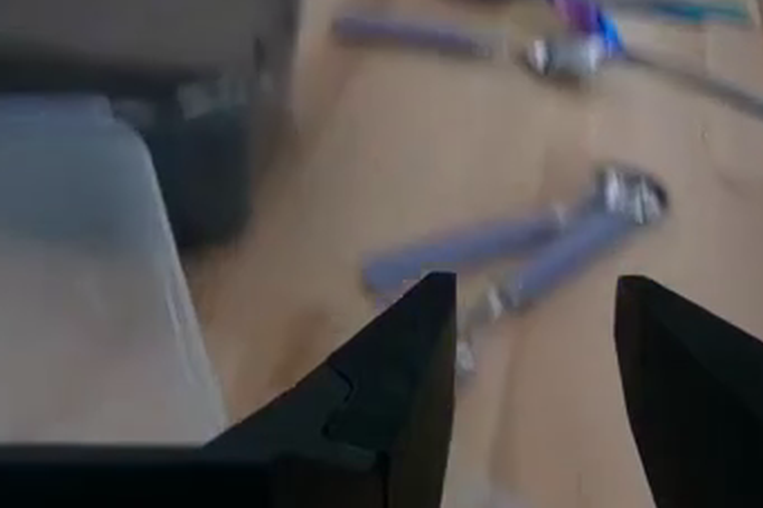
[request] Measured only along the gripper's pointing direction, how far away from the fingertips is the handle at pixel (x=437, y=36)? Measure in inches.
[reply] 13.6
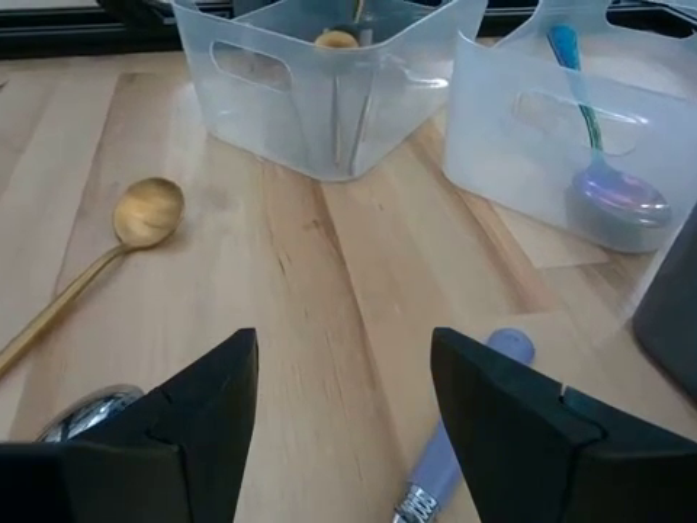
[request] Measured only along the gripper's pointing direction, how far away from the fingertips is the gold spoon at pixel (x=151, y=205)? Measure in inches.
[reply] 5.3
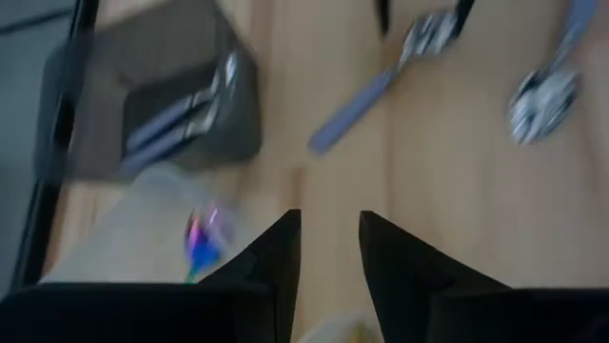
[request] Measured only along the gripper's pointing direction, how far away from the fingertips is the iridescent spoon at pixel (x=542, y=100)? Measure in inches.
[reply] 5.0
